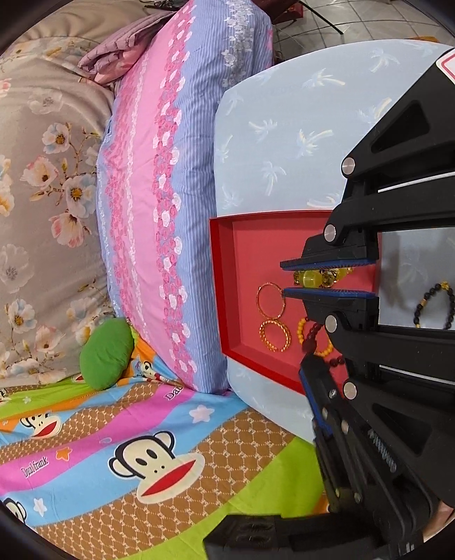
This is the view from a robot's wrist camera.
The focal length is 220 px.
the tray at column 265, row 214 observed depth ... 0.25 meters
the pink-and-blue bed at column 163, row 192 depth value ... 0.43 meters
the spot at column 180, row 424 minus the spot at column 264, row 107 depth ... 0.17 meters
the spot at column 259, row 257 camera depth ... 0.33 meters
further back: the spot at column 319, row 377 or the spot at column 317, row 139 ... the spot at column 317, row 139
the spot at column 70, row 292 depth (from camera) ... 0.84 meters
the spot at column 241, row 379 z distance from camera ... 0.45 meters
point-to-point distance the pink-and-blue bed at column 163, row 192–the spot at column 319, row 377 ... 0.45 meters
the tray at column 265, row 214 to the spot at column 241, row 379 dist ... 0.36 meters
